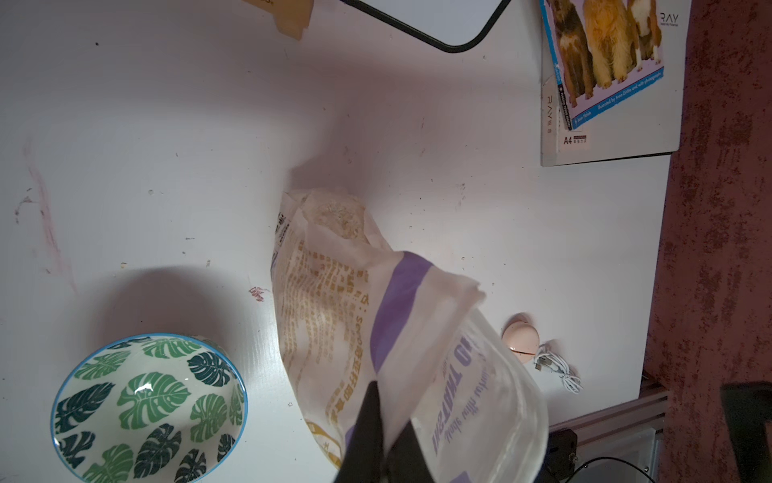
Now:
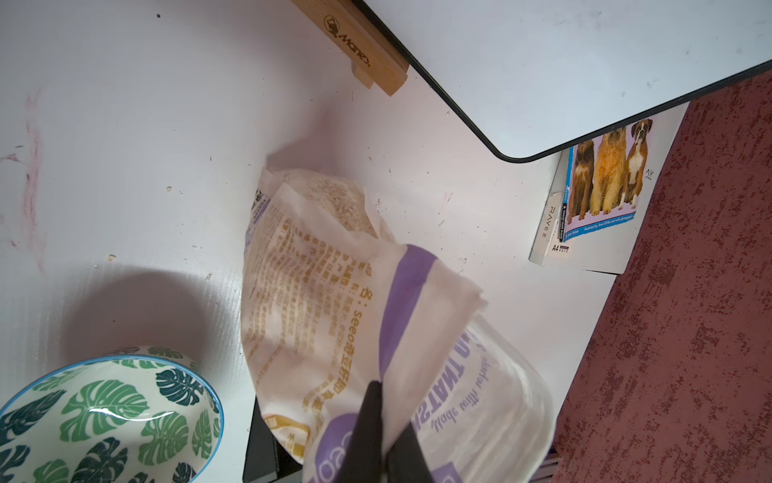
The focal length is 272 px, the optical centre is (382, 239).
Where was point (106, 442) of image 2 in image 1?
[162, 428]
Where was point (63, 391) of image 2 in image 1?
[111, 384]
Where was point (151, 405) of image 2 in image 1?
[192, 390]
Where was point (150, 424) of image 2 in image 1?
[195, 408]
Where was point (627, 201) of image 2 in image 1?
[646, 57]
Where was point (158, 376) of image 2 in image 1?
[189, 362]
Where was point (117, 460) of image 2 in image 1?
[173, 442]
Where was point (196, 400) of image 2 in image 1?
[227, 379]
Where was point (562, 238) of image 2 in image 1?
[571, 125]
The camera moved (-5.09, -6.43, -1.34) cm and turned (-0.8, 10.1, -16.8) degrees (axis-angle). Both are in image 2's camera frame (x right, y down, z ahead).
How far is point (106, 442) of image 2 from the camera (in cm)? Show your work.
In image 1: (162, 428)
Lens distortion: small, but non-square pixels can throw off triangulation
Depth ≈ 20.9 cm
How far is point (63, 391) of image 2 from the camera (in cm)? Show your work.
In image 1: (111, 384)
Lens distortion: small, but non-square pixels can throw off triangulation
Depth ≈ 18.5 cm
